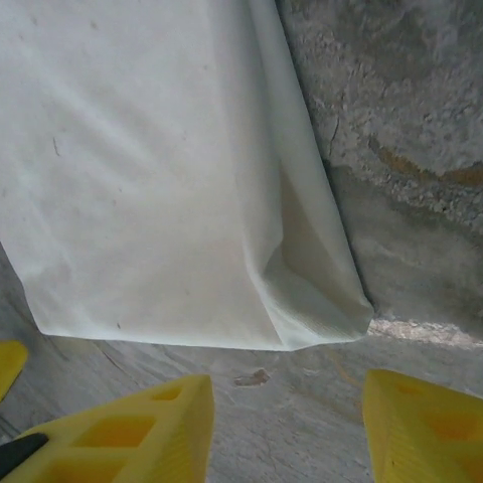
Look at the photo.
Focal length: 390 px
Where does the white cloth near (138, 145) sit laterally compared with the fingertips? A rough figure will do.
Probably 57 mm left.
How much further along its pointing direction must the tool tip go to reach the level of the white cloth? A rough figure will do.
82 mm forward.
